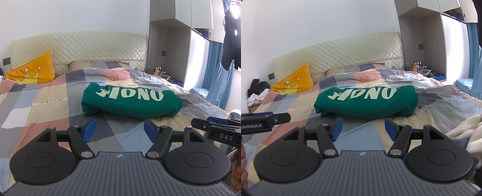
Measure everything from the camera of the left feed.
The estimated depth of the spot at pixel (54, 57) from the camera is 102.2 cm.
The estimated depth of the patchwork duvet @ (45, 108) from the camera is 51.8 cm.
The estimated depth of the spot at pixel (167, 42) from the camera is 153.0 cm.
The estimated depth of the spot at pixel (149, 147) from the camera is 35.0 cm.
